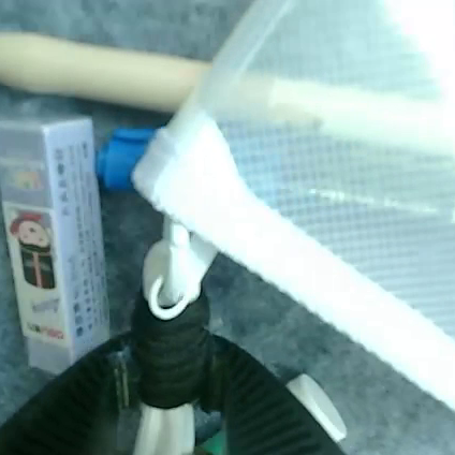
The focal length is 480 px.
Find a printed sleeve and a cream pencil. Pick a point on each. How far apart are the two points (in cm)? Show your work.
Printed sleeve: at (50, 243), depth: about 10.7 cm
Cream pencil: at (82, 70), depth: about 9.9 cm
Offset in the image plane: about 3.6 cm
Depth offset = 10.7 - 9.9 = 0.8 cm
Straight-line distance = sqrt(offset in the image plane^2 + depth offset^2) = sqrt(3.6^2 + 0.8^2) = 3.7 cm
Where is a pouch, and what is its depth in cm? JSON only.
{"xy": [372, 171], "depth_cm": 10.9}
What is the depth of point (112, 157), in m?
0.106
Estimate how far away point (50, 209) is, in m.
0.104
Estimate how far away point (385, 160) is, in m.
0.108
